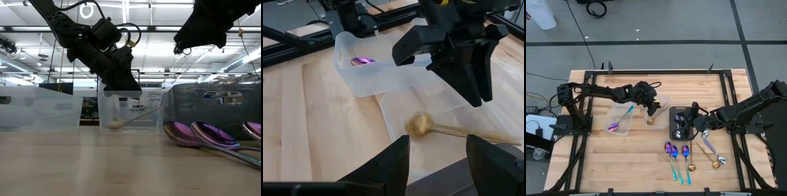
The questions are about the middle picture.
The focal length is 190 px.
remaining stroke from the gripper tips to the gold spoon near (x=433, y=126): 20.5 cm
